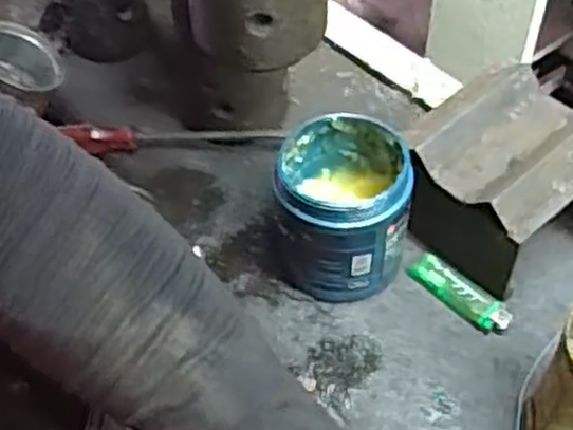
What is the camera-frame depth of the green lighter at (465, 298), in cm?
57.3
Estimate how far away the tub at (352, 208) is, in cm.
57.1
